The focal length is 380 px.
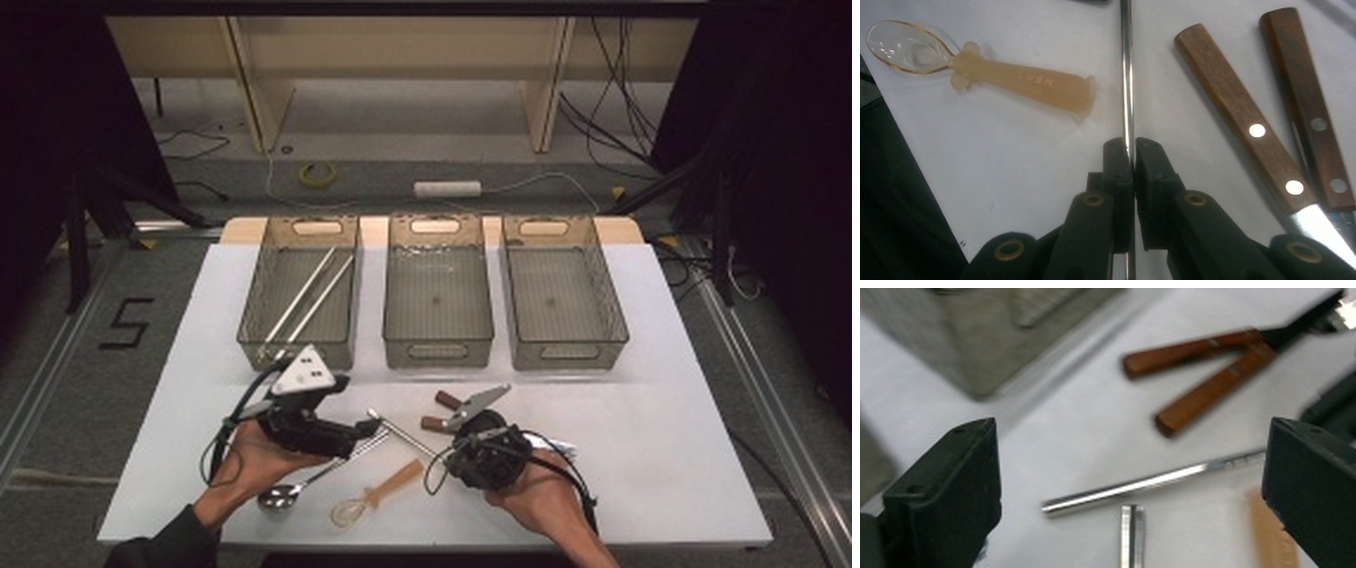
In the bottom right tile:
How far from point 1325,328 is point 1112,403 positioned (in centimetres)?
16.8

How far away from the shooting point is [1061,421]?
0.701 ft

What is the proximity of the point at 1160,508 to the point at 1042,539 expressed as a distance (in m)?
0.058

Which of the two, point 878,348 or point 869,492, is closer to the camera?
point 869,492

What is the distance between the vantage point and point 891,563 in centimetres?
6.4

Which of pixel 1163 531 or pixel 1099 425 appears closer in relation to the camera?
pixel 1163 531

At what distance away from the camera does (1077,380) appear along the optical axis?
0.230 meters

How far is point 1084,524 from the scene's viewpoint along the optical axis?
183 mm

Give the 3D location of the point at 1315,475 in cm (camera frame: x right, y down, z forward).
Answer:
(4.4, 1.0, 8.2)

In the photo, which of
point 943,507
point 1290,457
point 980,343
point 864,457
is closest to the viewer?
point 943,507

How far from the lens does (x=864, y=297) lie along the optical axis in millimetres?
218

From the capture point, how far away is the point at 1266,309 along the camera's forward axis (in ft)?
0.927

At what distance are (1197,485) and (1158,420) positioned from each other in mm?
40

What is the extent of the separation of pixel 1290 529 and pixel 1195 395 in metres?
0.134

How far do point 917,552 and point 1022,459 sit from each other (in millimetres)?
135

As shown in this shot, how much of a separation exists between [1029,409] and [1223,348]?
0.129 metres

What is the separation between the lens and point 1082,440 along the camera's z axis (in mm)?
208

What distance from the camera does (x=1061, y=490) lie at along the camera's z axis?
191 millimetres

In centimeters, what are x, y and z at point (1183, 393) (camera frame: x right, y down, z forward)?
(4.5, -2.1, 23.2)

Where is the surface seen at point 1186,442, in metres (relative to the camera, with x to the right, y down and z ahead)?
(0.043, 0.008, 0.213)

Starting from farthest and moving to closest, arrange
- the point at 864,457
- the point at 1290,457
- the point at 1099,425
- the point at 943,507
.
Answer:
the point at 1099,425 > the point at 864,457 > the point at 1290,457 > the point at 943,507

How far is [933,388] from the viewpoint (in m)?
0.219

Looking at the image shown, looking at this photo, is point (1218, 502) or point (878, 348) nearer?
point (1218, 502)
